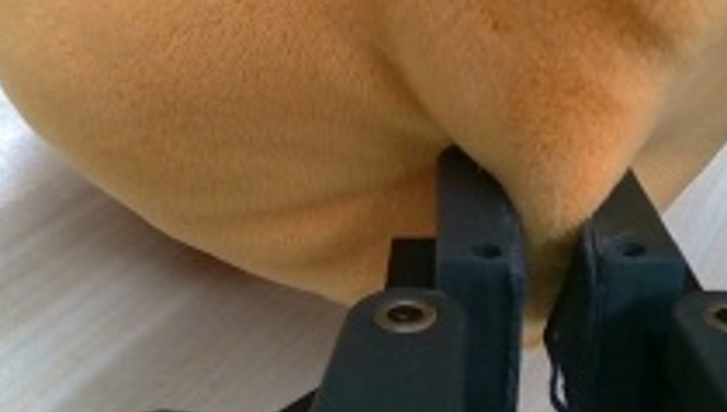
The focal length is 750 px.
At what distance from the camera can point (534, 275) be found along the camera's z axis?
0.09 m

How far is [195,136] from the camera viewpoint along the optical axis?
9.8cm

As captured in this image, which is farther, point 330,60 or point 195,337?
point 195,337

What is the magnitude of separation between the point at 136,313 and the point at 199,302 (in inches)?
0.46

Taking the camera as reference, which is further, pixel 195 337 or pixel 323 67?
pixel 195 337

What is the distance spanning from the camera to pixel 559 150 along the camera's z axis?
0.268 feet

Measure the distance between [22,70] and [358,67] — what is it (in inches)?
1.63

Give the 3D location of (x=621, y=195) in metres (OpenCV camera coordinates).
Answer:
(0.031, -0.001, 0.088)

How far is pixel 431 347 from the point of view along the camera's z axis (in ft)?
0.22

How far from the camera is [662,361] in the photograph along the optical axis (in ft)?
0.25

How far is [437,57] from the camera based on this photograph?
0.273ft

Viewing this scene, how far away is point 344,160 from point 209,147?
17mm

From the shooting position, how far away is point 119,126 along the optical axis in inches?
3.86

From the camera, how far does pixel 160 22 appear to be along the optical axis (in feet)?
0.29

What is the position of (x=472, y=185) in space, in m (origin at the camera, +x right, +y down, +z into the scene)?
(0.013, -0.003, 0.091)

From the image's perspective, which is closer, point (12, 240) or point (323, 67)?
point (323, 67)

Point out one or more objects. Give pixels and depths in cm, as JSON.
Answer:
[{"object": "orange plush toy", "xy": [299, 22], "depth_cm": 10.2}]

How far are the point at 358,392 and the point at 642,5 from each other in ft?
0.15
